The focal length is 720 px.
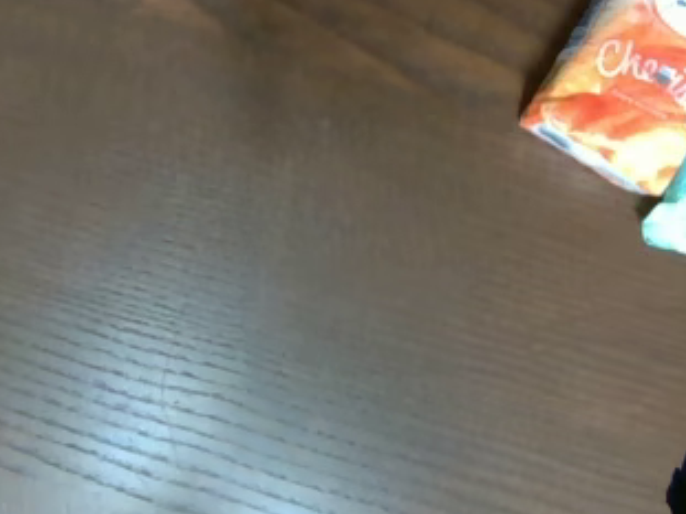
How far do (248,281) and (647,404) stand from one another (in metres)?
0.168

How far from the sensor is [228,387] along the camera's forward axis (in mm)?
273

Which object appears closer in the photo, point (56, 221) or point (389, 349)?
point (56, 221)

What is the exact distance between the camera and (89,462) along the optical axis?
0.271 meters

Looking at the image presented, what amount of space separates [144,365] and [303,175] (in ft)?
0.304

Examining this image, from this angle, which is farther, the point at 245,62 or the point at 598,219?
the point at 598,219

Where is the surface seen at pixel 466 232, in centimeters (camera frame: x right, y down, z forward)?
(4.7, -0.9, 27.5)

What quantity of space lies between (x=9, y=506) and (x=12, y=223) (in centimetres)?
10.7

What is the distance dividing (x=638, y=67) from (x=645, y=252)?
7.7 cm

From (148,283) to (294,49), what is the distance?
0.333ft

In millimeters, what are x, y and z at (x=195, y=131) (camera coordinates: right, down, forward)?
(-54, -46, 259)

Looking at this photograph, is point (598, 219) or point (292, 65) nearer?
point (292, 65)

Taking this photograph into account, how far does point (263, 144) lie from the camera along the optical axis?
0.861ft

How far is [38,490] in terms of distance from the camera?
0.886ft

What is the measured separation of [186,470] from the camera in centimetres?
27.5

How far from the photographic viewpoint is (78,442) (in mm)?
269

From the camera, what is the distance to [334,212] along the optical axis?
269 millimetres

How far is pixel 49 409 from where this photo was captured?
266mm

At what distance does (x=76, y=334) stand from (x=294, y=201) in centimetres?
9.5

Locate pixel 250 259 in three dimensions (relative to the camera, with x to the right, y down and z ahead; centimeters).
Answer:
(-3.5, 0.1, 26.8)

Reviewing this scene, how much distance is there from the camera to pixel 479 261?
0.910ft
